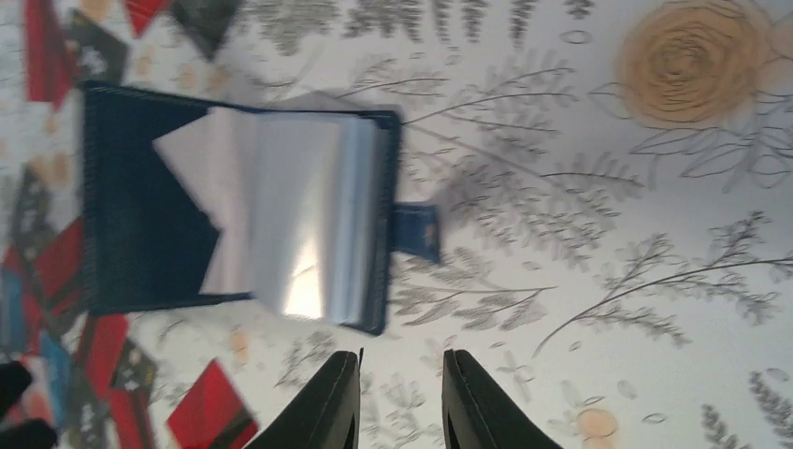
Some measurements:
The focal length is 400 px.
How far should you strafe to line up with the red card at 210,416, in inches?
Left: 5.0 in
In which direction and by how much should the end effector translate sideways to align with the holder at 234,215, in inches?
Left: 3.5 in
From where this photo was taken, how far away is the red card at 210,416, in inches?
10.2 in
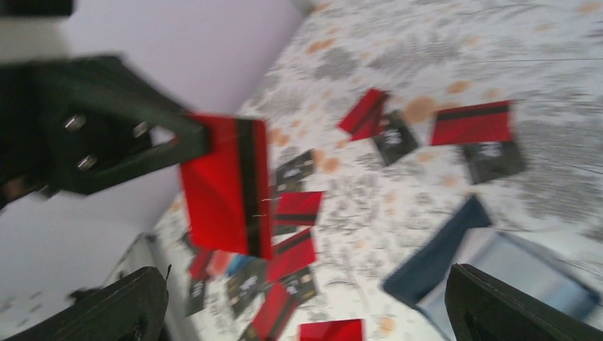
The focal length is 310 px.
How far should you strafe to line up with the holder at 441,259, in inches?
Right: 4.2 in
From where this photo was taken, how far away is the holder at 441,259, in inches?
9.6 in
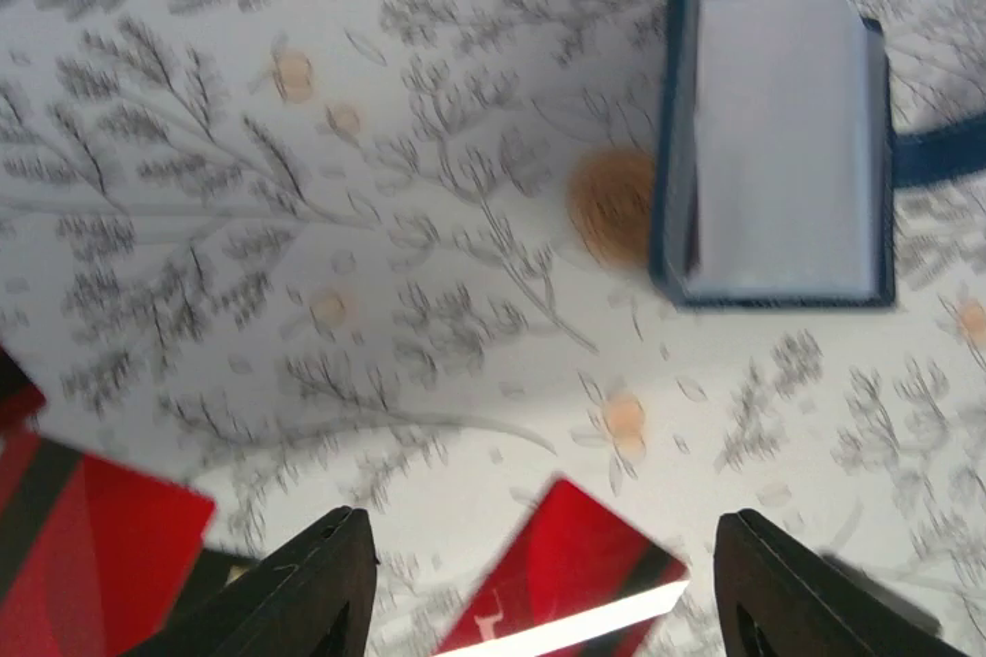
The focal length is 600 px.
How far should you strafe to line up with the red credit card at 570,591, in inches?
Right: 0.3 in
From where this photo was taken, how far away is the red credit card at 570,591, in inches?
7.0 in
